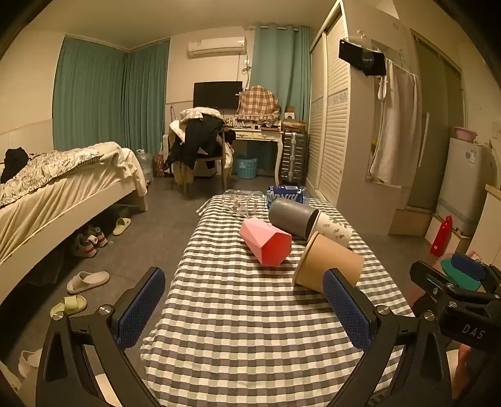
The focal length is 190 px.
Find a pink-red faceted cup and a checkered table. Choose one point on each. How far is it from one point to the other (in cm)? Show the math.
Pink-red faceted cup: at (266, 241), depth ≈ 29.7 cm
Checkered table: at (238, 328), depth ≈ 21.1 cm
Difference in the image plane ≈ 10.9 cm
Depth difference = 29.7 - 21.1 = 8.6 cm
Total distance = √(difference in the image plane² + depth difference²) = √(10.9² + 8.6²) = 13.9 cm
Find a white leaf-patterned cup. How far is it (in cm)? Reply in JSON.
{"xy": [333, 230], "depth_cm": 33.3}
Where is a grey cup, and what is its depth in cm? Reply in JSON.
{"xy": [291, 217], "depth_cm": 39.5}
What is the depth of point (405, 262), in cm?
101.6
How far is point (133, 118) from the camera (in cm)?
275.5
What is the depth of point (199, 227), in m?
0.430
